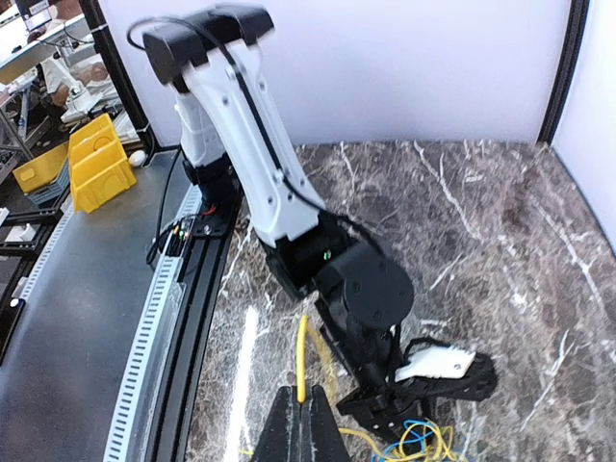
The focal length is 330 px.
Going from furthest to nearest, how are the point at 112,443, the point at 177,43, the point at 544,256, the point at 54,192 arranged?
the point at 54,192 → the point at 544,256 → the point at 112,443 → the point at 177,43

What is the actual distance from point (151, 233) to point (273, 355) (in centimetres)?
35.0

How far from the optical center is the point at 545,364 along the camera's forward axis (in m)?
0.338

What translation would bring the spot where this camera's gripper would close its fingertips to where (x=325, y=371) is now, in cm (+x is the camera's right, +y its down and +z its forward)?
(3.4, 12.6, 30.2)

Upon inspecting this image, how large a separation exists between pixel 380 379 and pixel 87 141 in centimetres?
90.9

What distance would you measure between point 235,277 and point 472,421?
1.305ft

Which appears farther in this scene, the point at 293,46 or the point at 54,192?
the point at 54,192

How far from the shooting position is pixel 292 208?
0.296m

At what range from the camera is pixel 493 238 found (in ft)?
1.585

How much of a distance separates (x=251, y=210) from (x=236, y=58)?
13.6 cm

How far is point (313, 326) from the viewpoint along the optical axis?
439mm

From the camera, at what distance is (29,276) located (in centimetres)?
57.6

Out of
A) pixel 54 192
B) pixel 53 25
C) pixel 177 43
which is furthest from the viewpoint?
pixel 54 192

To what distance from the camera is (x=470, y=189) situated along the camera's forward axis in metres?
0.561

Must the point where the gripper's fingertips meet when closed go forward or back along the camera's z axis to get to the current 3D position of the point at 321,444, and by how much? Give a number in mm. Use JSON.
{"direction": "back", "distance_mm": 31}

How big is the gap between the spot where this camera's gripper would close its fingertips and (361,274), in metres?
0.161

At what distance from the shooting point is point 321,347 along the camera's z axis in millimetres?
417

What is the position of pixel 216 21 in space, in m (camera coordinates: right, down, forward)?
(-0.069, -0.174, 0.230)

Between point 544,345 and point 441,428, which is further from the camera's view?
point 544,345

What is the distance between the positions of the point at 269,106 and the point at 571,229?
0.568 meters

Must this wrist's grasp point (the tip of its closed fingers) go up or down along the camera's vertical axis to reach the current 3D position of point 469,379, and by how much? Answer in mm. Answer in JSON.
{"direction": "down", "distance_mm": 67}

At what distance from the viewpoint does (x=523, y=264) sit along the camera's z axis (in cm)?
44.2

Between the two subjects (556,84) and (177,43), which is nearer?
(177,43)

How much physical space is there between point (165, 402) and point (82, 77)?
4.210 ft

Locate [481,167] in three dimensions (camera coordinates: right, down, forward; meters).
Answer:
(0.372, -0.130, 0.593)

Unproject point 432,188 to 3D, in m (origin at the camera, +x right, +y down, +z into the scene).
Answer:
(0.248, -0.081, 0.576)

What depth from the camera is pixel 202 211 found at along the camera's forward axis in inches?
23.91
